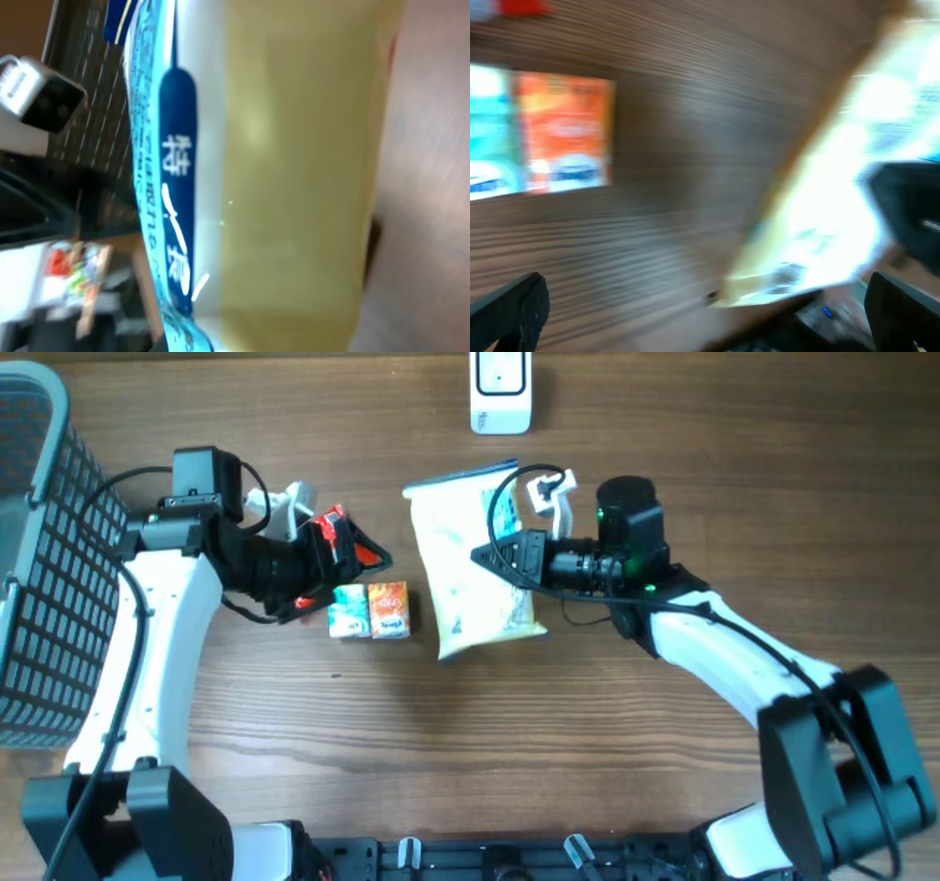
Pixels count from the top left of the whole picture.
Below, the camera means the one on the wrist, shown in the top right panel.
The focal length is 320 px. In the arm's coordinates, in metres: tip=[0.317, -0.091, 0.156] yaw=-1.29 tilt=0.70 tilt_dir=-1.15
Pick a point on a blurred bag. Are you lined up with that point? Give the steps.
Blurred bag: at (883, 146)
Spot straight below the gripper: (557, 164)
Offset right in the image ≈ 0.127 m
Offset up in the image ≈ 0.022 m
Image right, in the arm's axes = (cos(yaw), sin(yaw)) = (cos(-1.29), sin(-1.29)) = (0.277, -0.961)
Image up, in the arm's axes = (-sin(yaw), cos(yaw)) = (0.961, 0.277)
Move = offset right × image right + offset up × image up = 0.127 × (0.277, -0.961) + 0.022 × (0.961, 0.277) = (0.056, -0.116) m
Goal = tip + move = (0.317, -0.091) + (0.056, -0.116) = (0.373, -0.207) m
Length of the move = √(0.056² + (-0.116)²) = 0.129 m
Lined up (within 0.02 m)? 0.129 ≥ 0.02, so no
